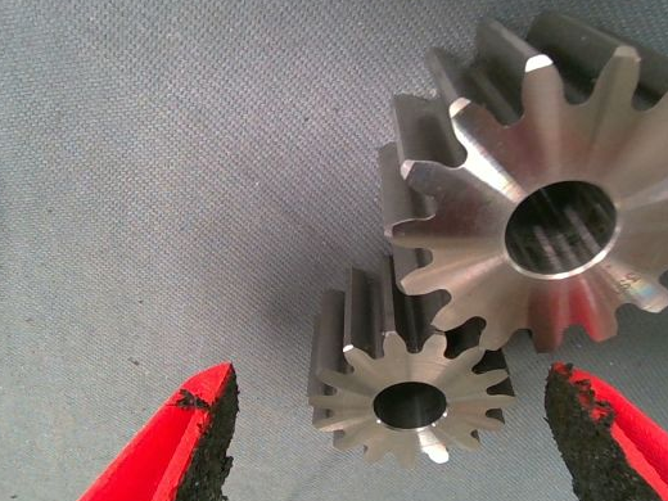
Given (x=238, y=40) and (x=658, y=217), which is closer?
(x=658, y=217)

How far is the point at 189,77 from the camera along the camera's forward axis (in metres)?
0.090

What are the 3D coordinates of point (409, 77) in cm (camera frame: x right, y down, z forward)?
(1.4, -3.1, 8.9)

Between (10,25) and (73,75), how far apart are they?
0.039 ft

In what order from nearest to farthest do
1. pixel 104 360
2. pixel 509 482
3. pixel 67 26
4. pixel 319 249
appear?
pixel 67 26
pixel 319 249
pixel 104 360
pixel 509 482

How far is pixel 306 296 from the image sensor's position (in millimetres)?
117

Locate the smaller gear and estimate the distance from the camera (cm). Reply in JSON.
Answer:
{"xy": [410, 397], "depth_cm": 10.3}

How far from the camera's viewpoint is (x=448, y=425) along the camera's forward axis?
99 millimetres

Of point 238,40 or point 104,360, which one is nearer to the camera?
point 238,40

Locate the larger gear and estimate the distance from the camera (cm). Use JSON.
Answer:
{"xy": [563, 234], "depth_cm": 7.2}

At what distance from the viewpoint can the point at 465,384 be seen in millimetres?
92

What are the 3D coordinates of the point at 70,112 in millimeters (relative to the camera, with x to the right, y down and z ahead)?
(-50, -26, 95)

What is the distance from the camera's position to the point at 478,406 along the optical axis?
9.6 centimetres

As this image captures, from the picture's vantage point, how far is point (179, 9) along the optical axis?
0.084 m

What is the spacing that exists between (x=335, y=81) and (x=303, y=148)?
15 millimetres

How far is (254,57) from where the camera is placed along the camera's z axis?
8.8cm

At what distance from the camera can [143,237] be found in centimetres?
11.0

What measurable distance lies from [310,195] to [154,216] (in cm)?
3.4
